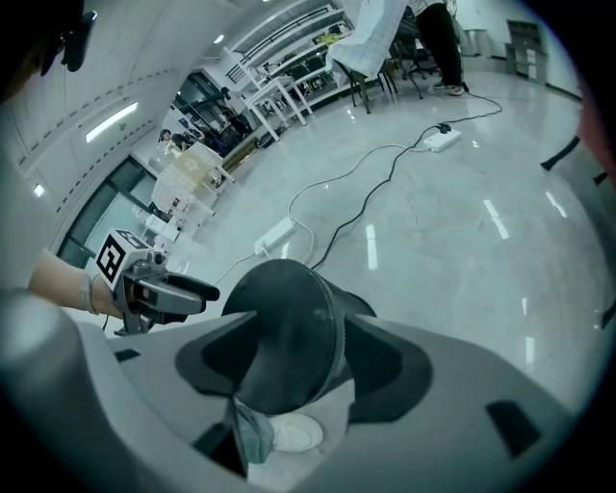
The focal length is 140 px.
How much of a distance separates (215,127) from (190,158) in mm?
4728

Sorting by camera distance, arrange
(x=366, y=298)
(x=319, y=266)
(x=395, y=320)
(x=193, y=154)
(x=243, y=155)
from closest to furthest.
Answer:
(x=395, y=320)
(x=366, y=298)
(x=319, y=266)
(x=193, y=154)
(x=243, y=155)

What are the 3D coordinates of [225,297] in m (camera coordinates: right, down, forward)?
(-0.387, 0.268, 0.690)

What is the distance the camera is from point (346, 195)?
57.9 cm

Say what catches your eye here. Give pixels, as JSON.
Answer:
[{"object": "dark flat disc", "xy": [279, 308]}]

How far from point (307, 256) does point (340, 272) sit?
14.3 centimetres

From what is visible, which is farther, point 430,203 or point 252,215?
point 252,215

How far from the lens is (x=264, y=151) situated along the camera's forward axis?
2059mm

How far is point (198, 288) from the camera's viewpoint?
0.715 ft

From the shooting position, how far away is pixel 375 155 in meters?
0.610

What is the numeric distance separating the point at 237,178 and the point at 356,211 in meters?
2.110

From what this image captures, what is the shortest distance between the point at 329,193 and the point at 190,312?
2.165 feet

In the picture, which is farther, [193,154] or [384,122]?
[193,154]

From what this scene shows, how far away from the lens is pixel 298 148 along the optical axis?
1229mm

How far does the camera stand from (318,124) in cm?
141.5

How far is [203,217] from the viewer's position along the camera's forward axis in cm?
203.3

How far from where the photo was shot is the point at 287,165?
3.761 ft

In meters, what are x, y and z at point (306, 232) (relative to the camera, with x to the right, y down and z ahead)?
(0.027, -0.055, 0.599)
